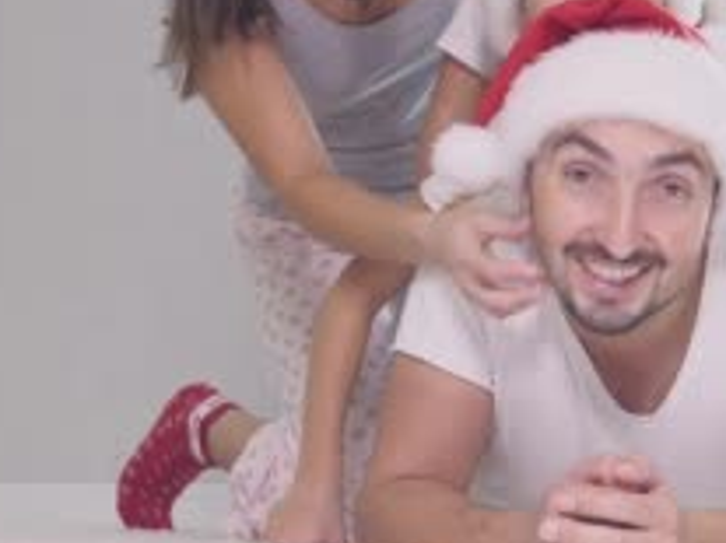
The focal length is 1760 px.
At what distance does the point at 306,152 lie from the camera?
70.1 inches

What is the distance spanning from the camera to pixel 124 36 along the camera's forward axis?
13.5 ft

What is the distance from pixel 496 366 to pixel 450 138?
20 cm

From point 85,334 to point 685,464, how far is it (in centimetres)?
272

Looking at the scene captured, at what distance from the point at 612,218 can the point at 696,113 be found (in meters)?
0.11

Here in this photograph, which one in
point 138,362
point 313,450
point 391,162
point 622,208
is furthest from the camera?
point 138,362

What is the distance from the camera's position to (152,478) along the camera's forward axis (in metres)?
2.69

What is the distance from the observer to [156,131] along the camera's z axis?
4.07 meters

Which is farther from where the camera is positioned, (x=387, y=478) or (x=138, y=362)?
(x=138, y=362)

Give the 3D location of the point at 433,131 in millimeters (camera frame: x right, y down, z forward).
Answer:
(71, -142, 1775)

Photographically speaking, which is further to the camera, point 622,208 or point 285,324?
point 285,324

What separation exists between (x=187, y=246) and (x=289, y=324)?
180 centimetres

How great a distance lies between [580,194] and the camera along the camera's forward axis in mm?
1392

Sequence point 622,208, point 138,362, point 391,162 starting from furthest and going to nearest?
point 138,362 > point 391,162 > point 622,208

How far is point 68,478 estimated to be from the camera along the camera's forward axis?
401 centimetres

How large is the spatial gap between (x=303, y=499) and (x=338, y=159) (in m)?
0.53

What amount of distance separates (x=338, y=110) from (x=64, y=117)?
83.8 inches

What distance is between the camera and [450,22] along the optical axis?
6.30 ft

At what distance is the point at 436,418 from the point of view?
1443 mm

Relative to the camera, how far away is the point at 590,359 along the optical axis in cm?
143

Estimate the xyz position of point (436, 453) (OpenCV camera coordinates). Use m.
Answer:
(0.06, 0.15, 1.45)

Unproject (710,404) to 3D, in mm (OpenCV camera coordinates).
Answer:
(283, 109, 1419)
